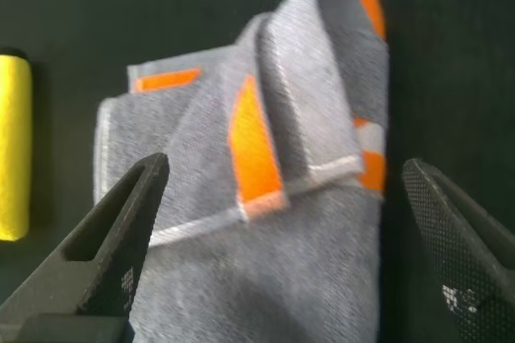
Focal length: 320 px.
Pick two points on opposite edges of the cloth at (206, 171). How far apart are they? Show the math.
Real span ≈ 14.5 cm
Endpoints: (94, 170), (383, 175)
Span in pixels = √((383 - 94)² + (175 - 170)²) = 289 px
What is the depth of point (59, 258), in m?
0.069
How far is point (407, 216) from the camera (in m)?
0.160
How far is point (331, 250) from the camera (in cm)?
13.4
